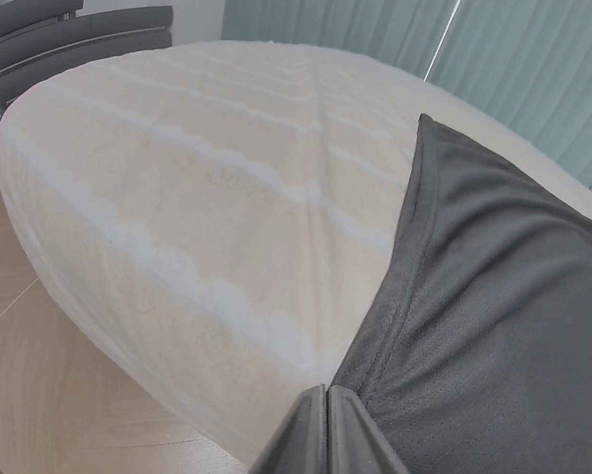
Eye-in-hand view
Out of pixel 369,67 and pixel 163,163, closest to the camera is pixel 163,163.
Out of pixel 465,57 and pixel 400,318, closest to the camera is pixel 400,318.
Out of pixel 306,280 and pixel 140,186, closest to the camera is pixel 306,280.
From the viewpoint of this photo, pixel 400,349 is nine centimetres away.
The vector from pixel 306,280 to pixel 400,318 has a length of four centimetres.
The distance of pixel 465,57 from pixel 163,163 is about one hundred seventy-five centimetres.
